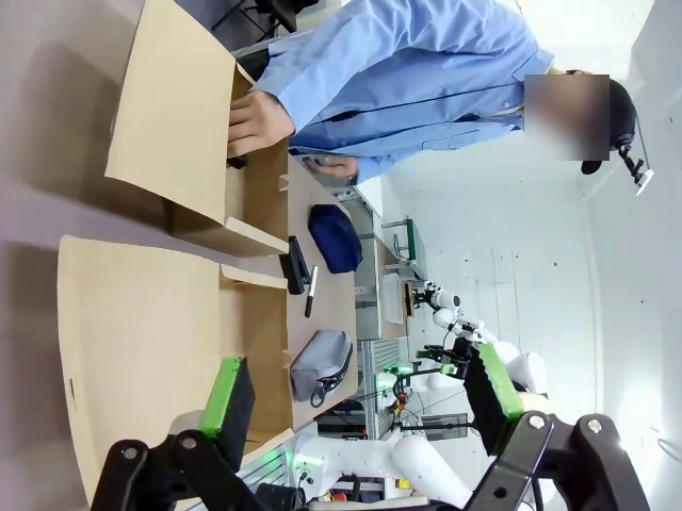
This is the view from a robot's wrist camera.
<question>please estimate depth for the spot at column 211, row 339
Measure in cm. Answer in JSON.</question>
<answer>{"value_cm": 39.2}</answer>
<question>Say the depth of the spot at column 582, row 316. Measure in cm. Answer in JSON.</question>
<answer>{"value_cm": 337.4}</answer>
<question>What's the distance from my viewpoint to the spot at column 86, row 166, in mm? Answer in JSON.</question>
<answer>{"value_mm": 327}</answer>
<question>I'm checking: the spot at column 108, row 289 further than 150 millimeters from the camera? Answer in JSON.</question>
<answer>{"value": true}</answer>
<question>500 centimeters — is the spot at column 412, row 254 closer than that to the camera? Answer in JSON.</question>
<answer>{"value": true}</answer>
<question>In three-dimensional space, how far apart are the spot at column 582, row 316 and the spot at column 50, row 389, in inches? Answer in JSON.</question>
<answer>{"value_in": 163.5}</answer>
